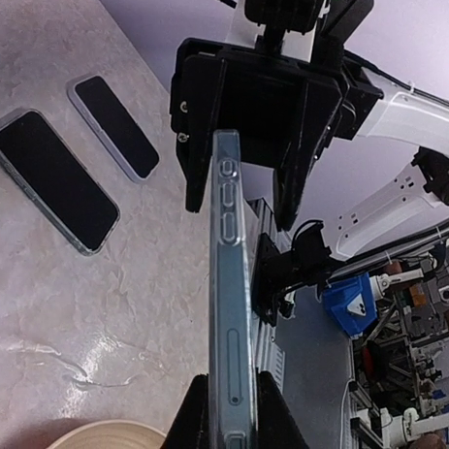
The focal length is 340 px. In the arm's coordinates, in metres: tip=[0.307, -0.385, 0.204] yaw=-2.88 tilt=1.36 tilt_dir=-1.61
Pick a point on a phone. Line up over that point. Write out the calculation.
Phone: pixel (33, 153)
Where the gripper would land: (2, 405)
Gap right in the picture ≈ -0.057 m (as if seen from straight overhead; perspective puts the point's pixel right of the landing spot)
Gap up in the picture ≈ 0.209 m
Picture right, in the arm's axes = (cos(yaw), sin(yaw)) = (cos(-2.88), sin(-2.88)) = (-0.966, -0.259)
Picture up, in the arm's axes = (-sin(yaw), cos(yaw)) = (0.259, -0.966)
Move = gap right × picture right + gap up × picture up = -0.057 × (-0.966, -0.259) + 0.209 × (0.259, -0.966) = (0.109, -0.187) m
Target = tip + move = (0.307, -0.385) + (0.109, -0.187) = (0.416, -0.572) m
Length of the move = √(0.109² + (-0.187)²) = 0.216 m
Lined up already (within 0.02 m)? 0.216 ≥ 0.02, so no
